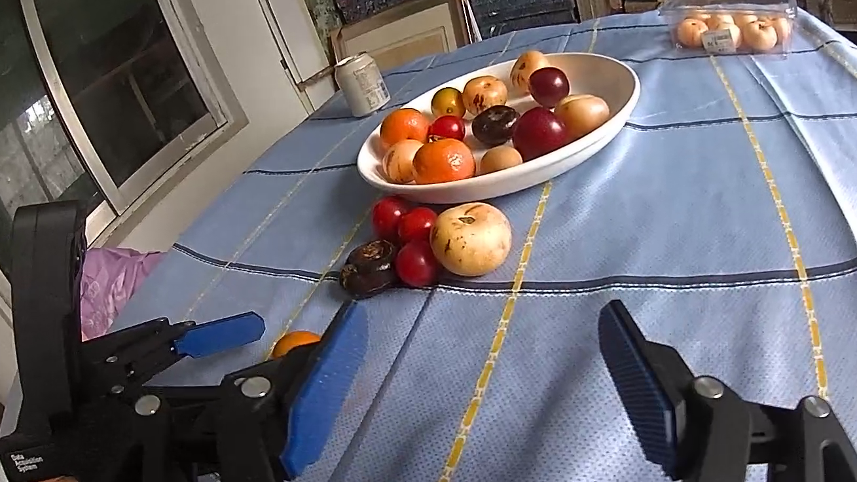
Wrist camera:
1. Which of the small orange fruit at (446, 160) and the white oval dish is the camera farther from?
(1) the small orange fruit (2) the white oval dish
(2) the white oval dish
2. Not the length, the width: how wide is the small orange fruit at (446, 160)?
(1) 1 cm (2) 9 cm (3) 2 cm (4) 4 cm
(4) 4 cm
